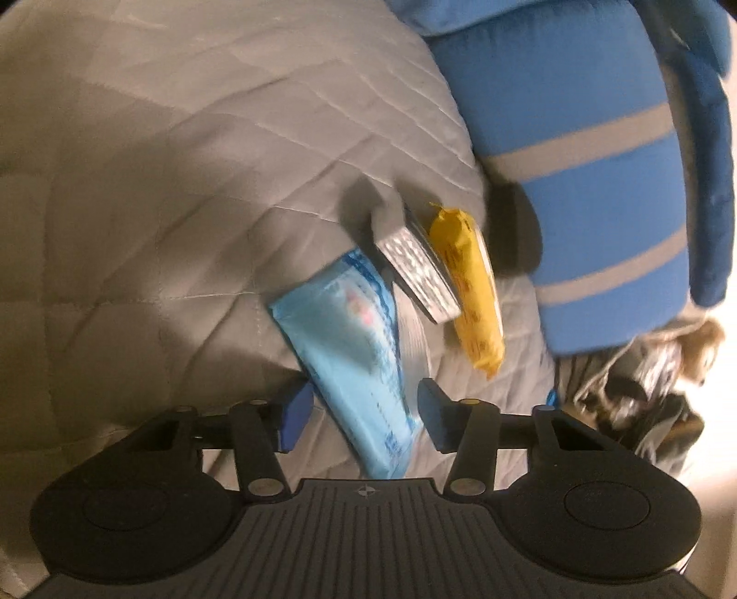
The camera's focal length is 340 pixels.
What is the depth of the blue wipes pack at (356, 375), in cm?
17.7
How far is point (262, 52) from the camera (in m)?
0.148
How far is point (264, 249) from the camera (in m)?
0.148
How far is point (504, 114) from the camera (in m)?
0.349
